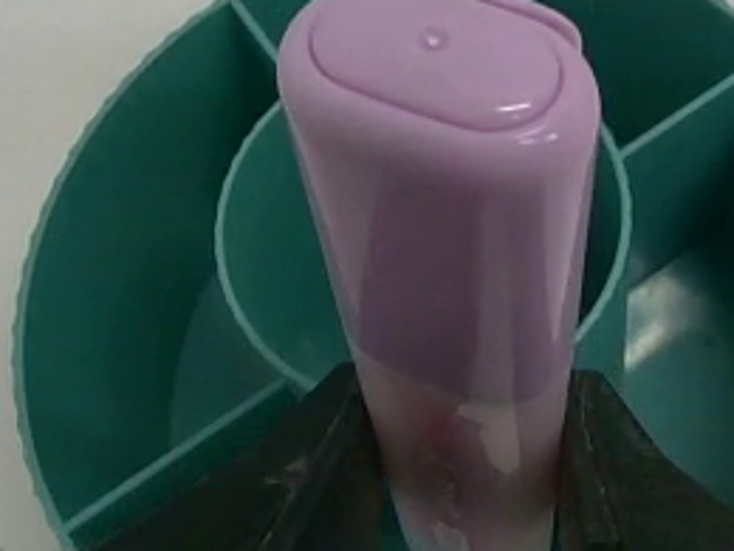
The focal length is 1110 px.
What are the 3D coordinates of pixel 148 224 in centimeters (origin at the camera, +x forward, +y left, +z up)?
(22.5, 4.2, 1.0)

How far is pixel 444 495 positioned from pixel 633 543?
4.2 cm

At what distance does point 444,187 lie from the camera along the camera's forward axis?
0.078m

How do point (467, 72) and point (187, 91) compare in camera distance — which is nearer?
point (467, 72)

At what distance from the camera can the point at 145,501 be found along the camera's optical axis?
180mm

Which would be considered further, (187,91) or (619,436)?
(187,91)

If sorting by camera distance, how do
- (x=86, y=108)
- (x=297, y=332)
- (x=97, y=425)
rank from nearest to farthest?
(x=297, y=332), (x=97, y=425), (x=86, y=108)

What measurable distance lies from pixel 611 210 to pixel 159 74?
96 millimetres

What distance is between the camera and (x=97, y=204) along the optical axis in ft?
0.698

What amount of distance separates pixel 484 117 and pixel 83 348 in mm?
150

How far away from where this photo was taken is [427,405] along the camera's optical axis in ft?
0.360

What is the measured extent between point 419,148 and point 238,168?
0.095 m

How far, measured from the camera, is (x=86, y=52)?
344 millimetres

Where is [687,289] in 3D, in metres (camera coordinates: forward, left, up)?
(0.254, -0.076, -0.003)

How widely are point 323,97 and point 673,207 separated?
0.158m

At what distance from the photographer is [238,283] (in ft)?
0.551

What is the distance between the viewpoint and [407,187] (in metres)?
0.079

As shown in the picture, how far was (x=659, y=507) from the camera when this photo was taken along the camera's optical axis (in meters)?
0.093

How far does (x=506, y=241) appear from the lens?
0.083 meters

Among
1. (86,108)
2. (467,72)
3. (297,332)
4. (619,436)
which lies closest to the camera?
(467,72)

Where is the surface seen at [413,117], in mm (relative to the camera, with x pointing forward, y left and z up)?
(75, -3, 11)

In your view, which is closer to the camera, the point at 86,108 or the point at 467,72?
the point at 467,72

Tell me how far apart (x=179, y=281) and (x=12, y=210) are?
108mm
